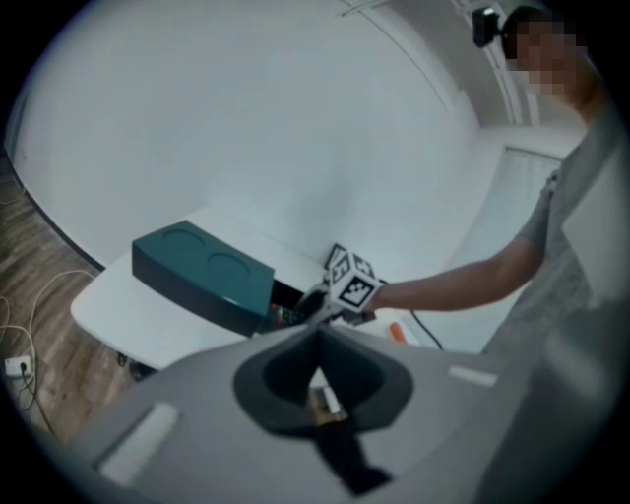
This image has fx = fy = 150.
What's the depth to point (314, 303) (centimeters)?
Maybe 34.9 cm.
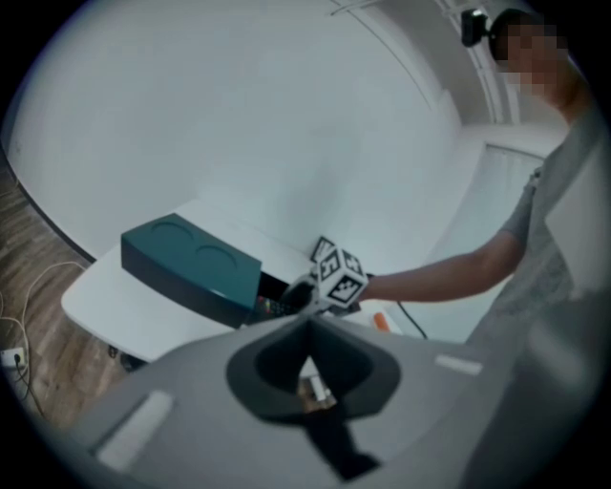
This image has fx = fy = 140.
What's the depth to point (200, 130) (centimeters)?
Maybe 42.0 cm.
